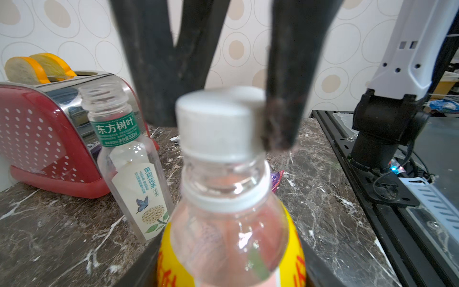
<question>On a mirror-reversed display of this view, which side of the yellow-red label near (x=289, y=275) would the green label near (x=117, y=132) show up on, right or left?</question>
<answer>Right</answer>
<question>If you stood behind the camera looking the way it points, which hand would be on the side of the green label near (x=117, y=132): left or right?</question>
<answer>Left</answer>
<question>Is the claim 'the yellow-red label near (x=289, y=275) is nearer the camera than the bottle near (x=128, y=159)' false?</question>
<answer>No</answer>
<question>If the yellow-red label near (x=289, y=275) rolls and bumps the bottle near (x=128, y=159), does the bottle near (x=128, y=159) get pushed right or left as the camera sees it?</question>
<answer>Left</answer>
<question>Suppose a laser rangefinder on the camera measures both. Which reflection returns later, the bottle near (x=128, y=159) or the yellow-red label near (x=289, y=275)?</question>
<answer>The bottle</answer>
